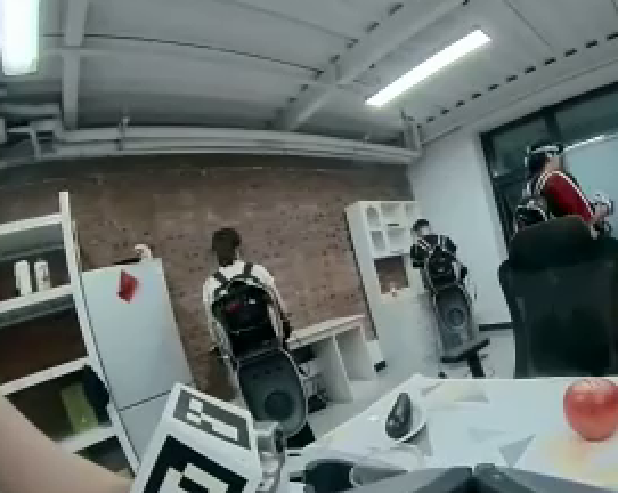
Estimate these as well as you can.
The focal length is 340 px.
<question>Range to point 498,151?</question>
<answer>152.8 inches</answer>
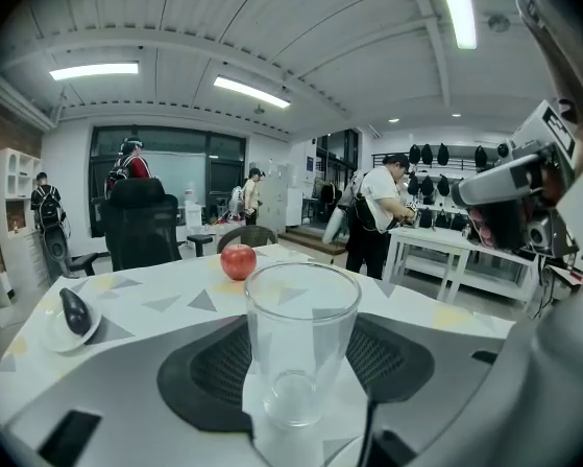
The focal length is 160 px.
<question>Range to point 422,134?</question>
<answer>181.8 inches</answer>
